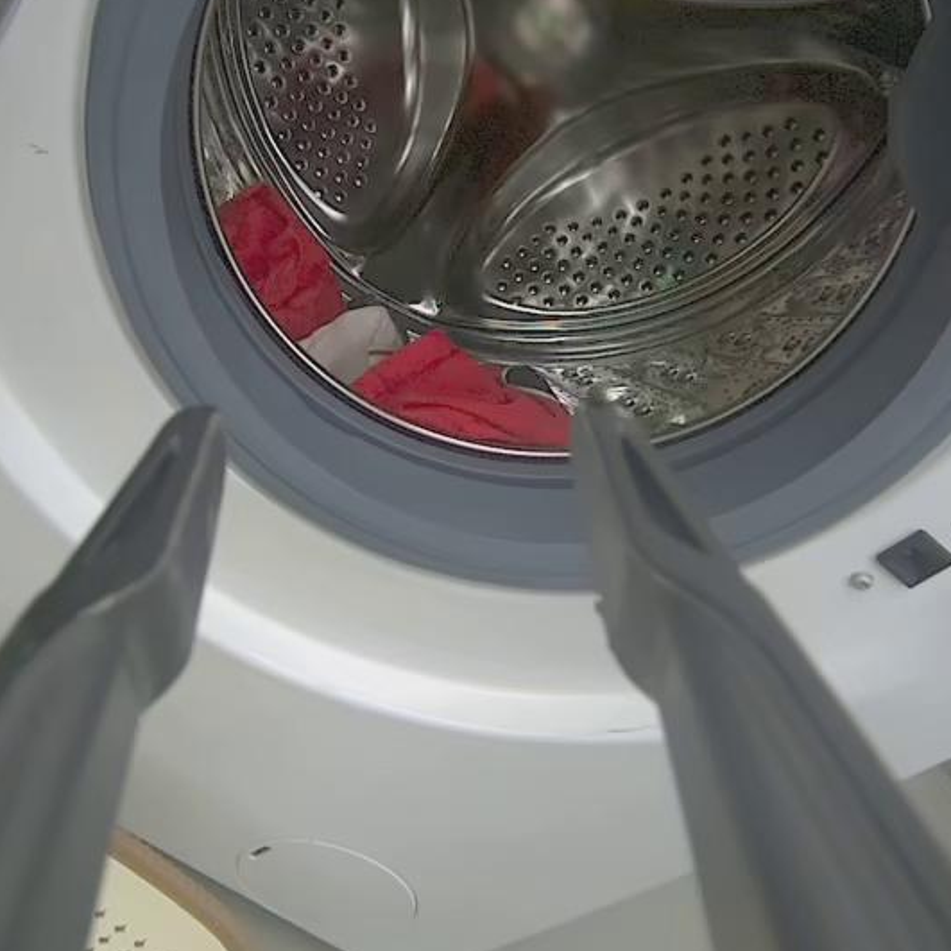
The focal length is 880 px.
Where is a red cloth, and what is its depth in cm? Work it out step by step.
Position in the image: (282, 262)
Edges: (239, 195), (325, 325)
Size in pixels = √((325 - 239)² + (325 - 195)²) = 156 px
Real size ≈ 10.2 cm
Distance = focal length × real size / size in pixels = 880 × 10.2 / 156 = 57.5 cm
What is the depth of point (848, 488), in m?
0.35
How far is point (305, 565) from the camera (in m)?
0.42
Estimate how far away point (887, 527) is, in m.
0.36
